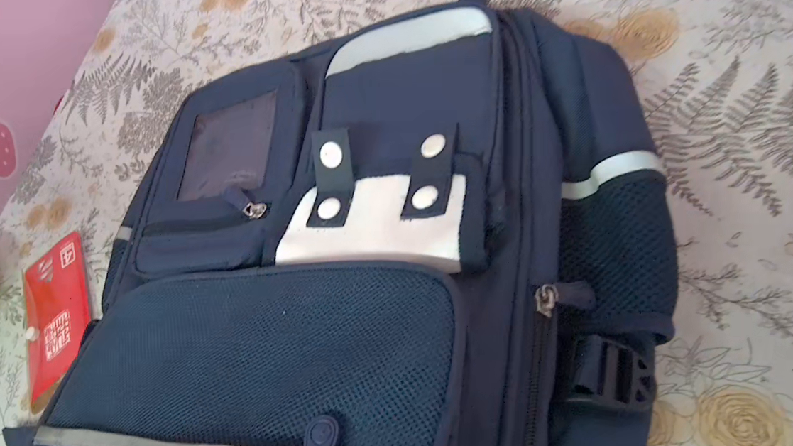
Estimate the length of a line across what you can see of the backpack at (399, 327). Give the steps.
Actual size: about 34.6 cm
Edges: (106, 277), (652, 371)
Size in the image = sqrt((652 - 106)^2 + (371 - 277)^2) = 554 px
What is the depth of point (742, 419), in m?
0.23
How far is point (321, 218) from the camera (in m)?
0.28
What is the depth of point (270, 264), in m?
0.28
